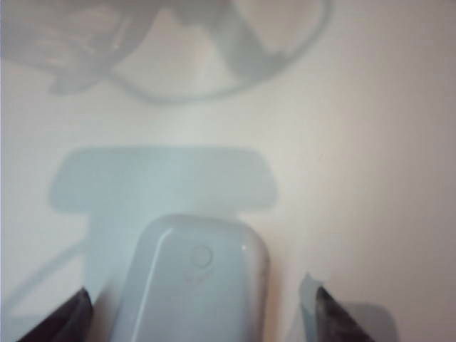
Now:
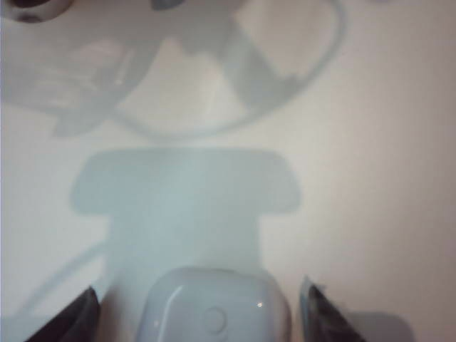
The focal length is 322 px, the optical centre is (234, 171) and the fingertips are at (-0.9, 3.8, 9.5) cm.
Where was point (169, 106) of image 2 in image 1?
[163, 73]
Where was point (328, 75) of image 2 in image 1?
[312, 56]
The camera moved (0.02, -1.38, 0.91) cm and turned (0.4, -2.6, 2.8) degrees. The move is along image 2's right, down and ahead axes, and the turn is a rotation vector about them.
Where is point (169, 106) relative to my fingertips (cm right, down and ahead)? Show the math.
Same point in image 1: (163, 73)
Lens distortion: small
Corrected for the turn = (163, 73) rotated by (-0.4, 2.6, -2.8) degrees = (174, 80)
Shift in y = 80 - 106 = -26 px
Pixels from centre = 80 - 171 = -91 px
Depth = (focal length × move down - pixels from centre × move ahead) / shift = (322 × (-1.38) - (-91) × 0.91) / (-26) = (-444.36 - (-82.81)) / (-26) = -361.55 / (-26) = 13.9 cm
Right of the camera = (x - centre x) × depth / focal length = (169 - 234) × 13.9 / 322 = -2.8 cm
Down from the camera = (y - centre y) × depth / focal length = (106 - 171) × 13.9 / 322 = -2.8 cm
From the fingertips = (right, down, depth) - fingertips = (-2.8, -2.8, 13.9) - (-0.9, 3.8, 9.5) = (-1.9, -6.6, 4.4) cm
Between the fingers? no
